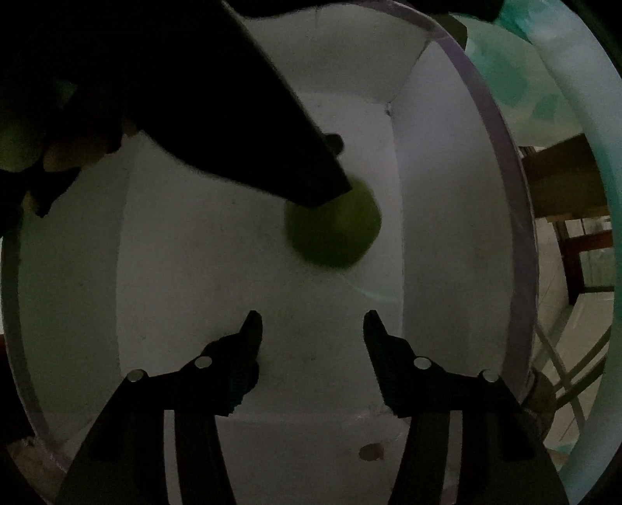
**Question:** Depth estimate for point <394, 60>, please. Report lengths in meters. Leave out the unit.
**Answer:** 0.11

